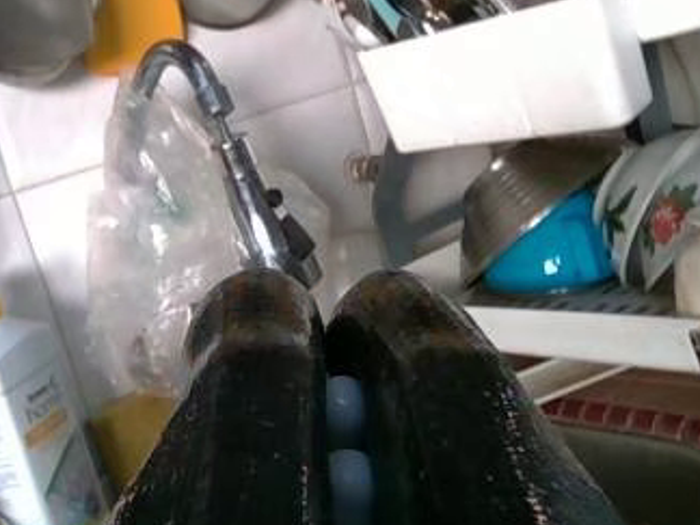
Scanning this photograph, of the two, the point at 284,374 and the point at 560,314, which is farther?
the point at 560,314

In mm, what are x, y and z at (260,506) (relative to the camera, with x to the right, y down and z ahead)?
(-6, 17, 61)

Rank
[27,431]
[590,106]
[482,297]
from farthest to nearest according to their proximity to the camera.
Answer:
[482,297] > [590,106] > [27,431]

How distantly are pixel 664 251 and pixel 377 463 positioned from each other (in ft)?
2.212

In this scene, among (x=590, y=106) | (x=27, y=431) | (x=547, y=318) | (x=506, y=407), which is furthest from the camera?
(x=547, y=318)

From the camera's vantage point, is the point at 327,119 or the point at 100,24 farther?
the point at 327,119

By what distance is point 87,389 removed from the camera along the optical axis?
69.0 cm

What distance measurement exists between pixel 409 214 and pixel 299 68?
0.589 feet

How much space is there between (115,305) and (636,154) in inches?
17.82

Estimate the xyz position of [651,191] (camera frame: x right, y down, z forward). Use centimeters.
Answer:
(24.2, -5.9, 72.9)

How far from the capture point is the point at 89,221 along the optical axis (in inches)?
26.83

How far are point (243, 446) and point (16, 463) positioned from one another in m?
0.542

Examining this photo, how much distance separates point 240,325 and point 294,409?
0.048 feet

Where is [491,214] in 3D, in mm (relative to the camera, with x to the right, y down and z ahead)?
(128, -44, 812)

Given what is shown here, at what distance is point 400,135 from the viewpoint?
750 mm

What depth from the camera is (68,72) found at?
0.673 meters

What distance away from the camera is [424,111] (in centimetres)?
72.2

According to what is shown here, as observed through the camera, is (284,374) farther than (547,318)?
No

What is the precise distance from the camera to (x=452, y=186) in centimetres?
89.9

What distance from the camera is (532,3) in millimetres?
621

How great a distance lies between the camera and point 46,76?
628mm

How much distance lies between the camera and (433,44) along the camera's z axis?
2.226 feet
